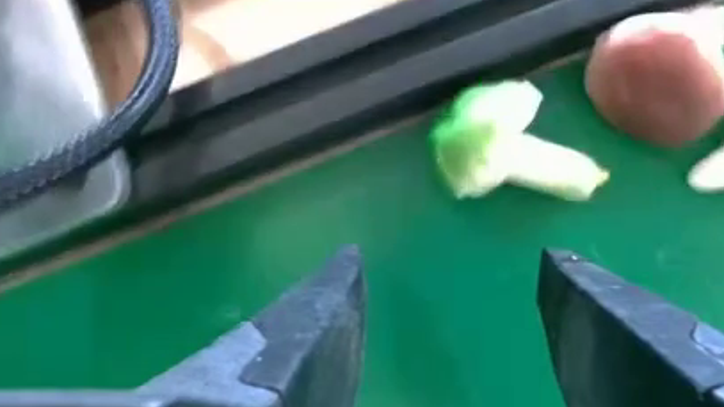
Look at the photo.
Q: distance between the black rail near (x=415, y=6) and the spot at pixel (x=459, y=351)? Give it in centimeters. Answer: Around 8.0 cm.
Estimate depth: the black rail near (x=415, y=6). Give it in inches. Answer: Around 4.9 in.
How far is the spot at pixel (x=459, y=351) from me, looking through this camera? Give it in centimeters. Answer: Around 13.5 cm.
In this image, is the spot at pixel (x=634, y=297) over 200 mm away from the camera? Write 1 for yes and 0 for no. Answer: 0
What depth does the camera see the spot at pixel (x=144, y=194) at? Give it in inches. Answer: Around 4.9 in.
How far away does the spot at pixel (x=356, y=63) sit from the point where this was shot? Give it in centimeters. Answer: Around 12.6 cm.
